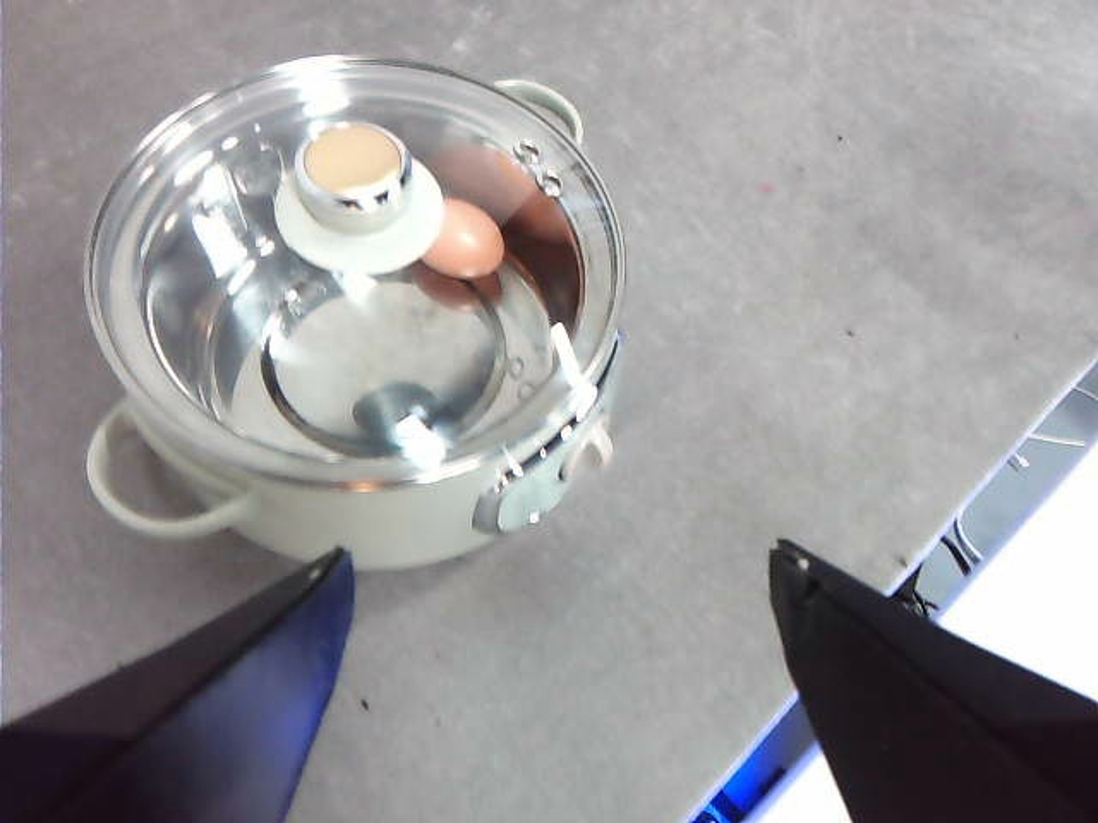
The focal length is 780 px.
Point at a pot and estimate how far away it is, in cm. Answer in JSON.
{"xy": [369, 516], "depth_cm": 33.6}
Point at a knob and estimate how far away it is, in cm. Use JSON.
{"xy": [355, 172], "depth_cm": 31.1}
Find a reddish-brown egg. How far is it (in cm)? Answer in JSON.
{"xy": [465, 237], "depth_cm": 44.7}
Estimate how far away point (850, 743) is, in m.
0.105
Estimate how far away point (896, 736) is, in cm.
9.4
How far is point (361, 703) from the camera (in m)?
0.405
